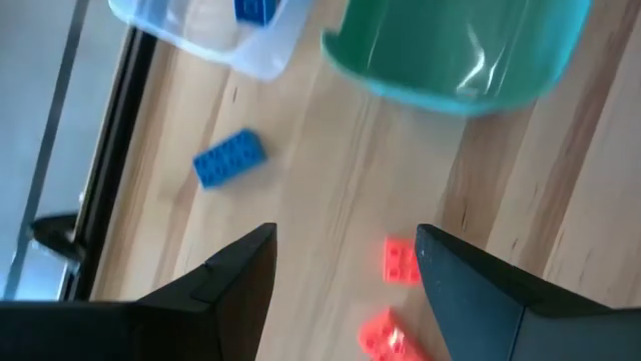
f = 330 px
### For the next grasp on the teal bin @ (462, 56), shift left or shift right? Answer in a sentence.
To reach the teal bin @ (462, 56), the hand has to go right.

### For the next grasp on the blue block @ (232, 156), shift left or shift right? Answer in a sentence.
To reach the blue block @ (232, 156), the hand has to go left.

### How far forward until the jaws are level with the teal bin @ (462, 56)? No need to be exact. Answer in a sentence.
For the fingertips to be even with the teal bin @ (462, 56), the arm must advance 18 centimeters.

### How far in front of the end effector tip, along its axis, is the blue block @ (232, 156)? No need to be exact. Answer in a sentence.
The approach depth from the fingertips to the blue block @ (232, 156) is about 19 centimeters.

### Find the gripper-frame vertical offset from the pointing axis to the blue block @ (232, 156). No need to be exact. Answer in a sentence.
The TCP, moving up or down in gripper coordinates to center on the blue block @ (232, 156), needs to go 2 centimeters down.

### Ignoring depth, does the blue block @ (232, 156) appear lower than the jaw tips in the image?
No.

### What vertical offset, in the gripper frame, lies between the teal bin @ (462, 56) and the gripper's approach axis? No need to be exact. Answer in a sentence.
The gripper's vertical error to the teal bin @ (462, 56), expressed in its own frame, is 6 centimeters up.

